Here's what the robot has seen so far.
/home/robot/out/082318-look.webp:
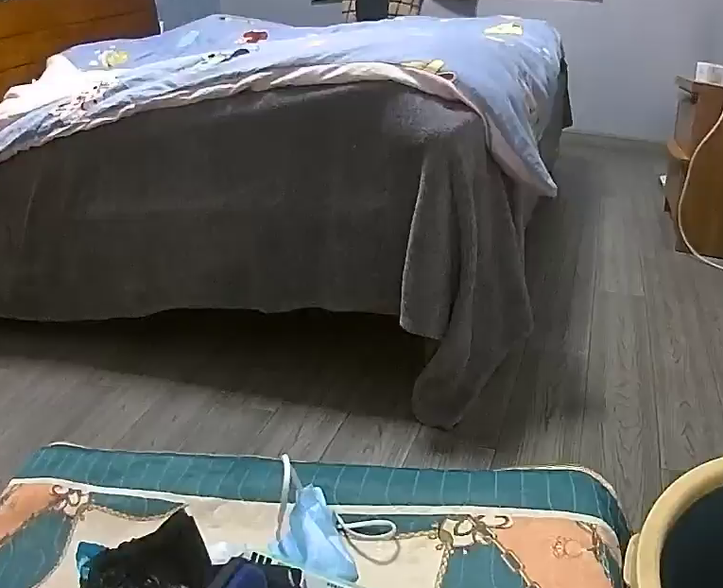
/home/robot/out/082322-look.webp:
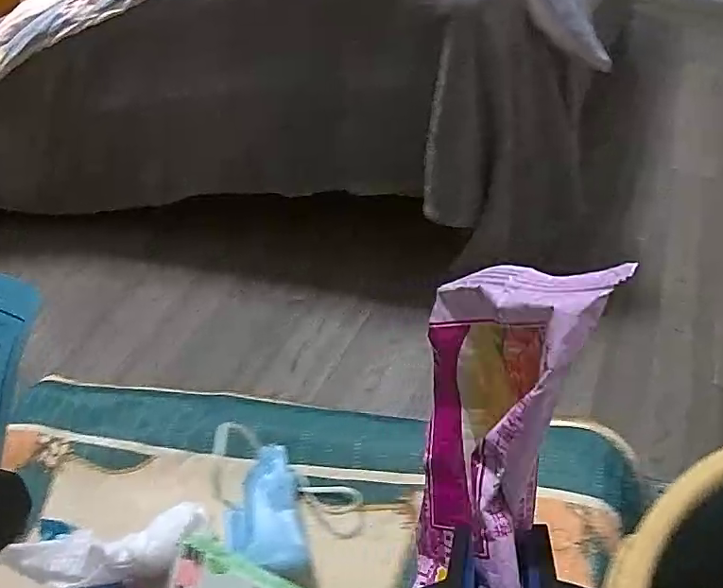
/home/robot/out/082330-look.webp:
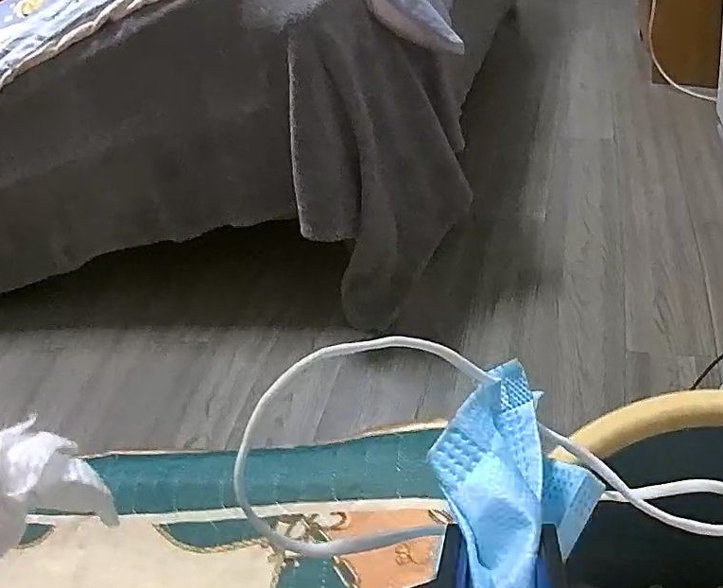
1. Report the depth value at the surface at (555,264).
81.1 centimetres
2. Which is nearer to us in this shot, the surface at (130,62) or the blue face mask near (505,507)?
the blue face mask near (505,507)
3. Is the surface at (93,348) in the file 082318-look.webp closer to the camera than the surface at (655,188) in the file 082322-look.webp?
nope
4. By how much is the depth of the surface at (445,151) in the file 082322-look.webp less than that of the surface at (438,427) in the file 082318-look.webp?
17.2 centimetres
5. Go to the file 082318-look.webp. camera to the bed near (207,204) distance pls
94.5 centimetres
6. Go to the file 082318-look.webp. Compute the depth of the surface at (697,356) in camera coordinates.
96.3 centimetres
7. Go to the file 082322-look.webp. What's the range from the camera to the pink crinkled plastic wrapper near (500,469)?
9.4 centimetres
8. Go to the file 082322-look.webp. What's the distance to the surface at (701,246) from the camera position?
84.9 centimetres
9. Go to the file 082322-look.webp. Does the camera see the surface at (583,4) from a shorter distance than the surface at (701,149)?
yep
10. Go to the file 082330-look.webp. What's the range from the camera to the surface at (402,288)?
81.9 centimetres
